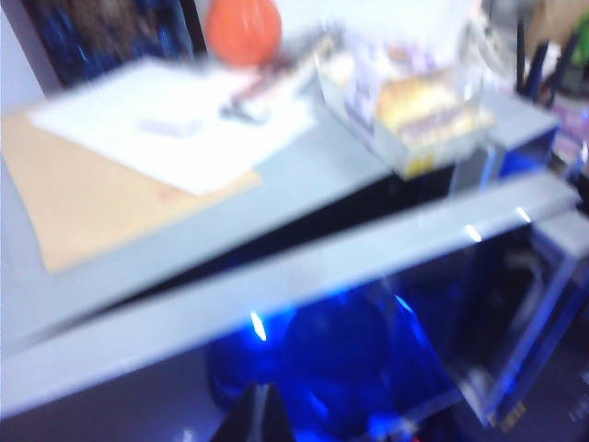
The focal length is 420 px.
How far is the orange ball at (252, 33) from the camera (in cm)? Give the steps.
Physical size ≈ 7.5 cm
Endpoints: (205, 33), (282, 33)
Size in the image = 282 - 205 = 77 px
Depth = focal length * physical size / size in the image = 420 * 7.5 / 77 = 40.9 cm
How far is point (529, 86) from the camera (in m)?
0.628
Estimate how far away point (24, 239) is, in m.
0.258
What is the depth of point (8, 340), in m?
0.209
